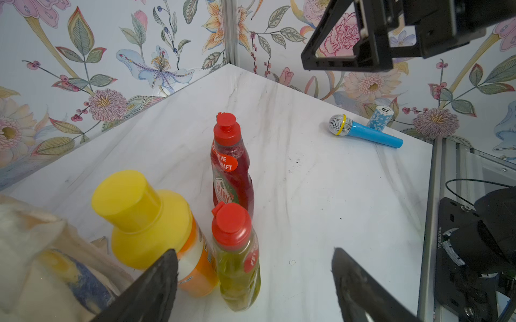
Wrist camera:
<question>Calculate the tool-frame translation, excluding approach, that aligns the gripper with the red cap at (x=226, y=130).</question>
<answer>The gripper should go 3.1 cm to the left and 2.5 cm up.</answer>
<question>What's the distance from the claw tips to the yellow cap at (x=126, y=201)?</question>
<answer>My estimate: 7.5 cm.</answer>
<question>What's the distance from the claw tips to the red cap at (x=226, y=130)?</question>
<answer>My estimate: 12.7 cm.</answer>
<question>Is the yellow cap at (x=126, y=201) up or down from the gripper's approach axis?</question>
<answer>Move the gripper up.</answer>
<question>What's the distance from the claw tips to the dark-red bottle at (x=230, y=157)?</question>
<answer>My estimate: 12.3 cm.</answer>
